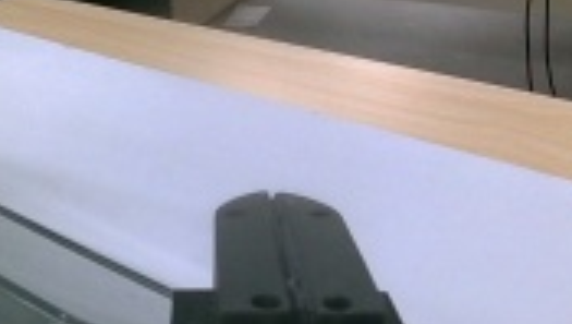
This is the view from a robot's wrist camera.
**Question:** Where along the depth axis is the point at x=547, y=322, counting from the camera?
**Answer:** Looks like 0.264 metres.

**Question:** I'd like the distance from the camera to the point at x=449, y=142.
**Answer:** About 0.401 metres from the camera.

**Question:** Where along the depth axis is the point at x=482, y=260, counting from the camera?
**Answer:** 0.292 metres or so.

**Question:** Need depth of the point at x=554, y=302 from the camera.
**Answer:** Its depth is about 0.271 metres.

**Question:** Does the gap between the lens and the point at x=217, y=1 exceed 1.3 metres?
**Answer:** Yes.

